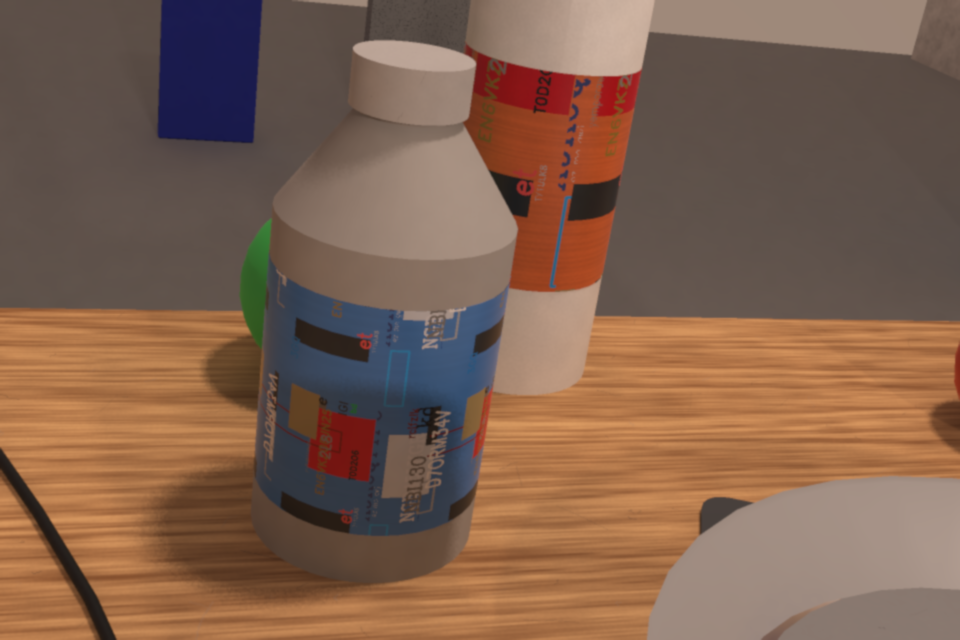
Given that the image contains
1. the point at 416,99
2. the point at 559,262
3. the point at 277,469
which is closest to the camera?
the point at 416,99

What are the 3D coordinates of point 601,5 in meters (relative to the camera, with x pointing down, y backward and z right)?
(-0.097, -0.378, 0.038)

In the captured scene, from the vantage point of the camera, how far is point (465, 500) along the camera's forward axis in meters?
0.331

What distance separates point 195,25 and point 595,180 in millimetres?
2453

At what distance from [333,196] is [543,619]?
12.2cm

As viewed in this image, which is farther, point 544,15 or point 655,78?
point 655,78

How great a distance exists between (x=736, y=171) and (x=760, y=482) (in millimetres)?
2882

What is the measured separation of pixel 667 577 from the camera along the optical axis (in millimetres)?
297

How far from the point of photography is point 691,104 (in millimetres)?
3823

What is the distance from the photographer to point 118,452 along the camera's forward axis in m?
0.364

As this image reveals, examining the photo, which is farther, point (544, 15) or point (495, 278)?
point (544, 15)

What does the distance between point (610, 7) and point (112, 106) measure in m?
2.769

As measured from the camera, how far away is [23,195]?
7.687 ft

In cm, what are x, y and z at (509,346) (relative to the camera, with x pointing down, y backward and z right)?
(0.9, -42.4, 1.0)

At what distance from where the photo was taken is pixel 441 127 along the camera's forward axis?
29.4 cm

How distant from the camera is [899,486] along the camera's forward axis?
0.355 meters

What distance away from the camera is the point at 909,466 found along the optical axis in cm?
42.4

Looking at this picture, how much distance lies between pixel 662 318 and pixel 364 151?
0.249 meters

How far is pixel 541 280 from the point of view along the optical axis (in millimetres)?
415

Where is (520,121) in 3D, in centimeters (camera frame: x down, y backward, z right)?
(-6.4, -39.3, 1.3)

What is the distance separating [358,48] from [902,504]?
200mm

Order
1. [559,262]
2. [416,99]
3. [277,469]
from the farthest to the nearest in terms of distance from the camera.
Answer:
1. [559,262]
2. [277,469]
3. [416,99]
